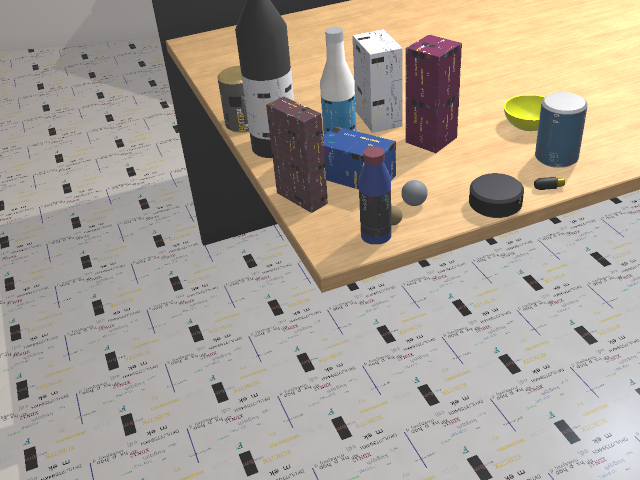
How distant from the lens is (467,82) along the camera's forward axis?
1.57 metres

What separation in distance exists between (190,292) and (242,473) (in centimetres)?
62.5

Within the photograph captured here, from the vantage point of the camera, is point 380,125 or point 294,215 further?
point 380,125

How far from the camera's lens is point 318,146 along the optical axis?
1179 mm

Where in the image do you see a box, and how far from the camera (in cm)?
(432, 92), 129.1 cm

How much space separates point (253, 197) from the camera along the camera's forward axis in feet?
7.29

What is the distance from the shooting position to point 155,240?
2.29m

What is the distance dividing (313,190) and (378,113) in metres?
0.28

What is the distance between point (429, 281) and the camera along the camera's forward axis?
2054mm

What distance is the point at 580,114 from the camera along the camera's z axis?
123.3 cm

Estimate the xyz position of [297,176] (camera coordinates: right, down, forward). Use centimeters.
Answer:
(-3.6, -10.3, 121.6)

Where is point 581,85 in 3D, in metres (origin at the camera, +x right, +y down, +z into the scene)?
(0.531, -0.314, 1.527)

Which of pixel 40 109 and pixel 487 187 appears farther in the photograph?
pixel 40 109

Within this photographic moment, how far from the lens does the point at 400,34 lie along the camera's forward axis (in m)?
1.79

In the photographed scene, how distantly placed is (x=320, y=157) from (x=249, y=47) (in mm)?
233

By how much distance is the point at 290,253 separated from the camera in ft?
7.19

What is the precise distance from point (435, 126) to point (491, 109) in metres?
0.21

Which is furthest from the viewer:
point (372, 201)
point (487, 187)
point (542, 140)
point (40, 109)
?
point (40, 109)

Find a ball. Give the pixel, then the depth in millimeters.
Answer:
[414,193], 1205 millimeters
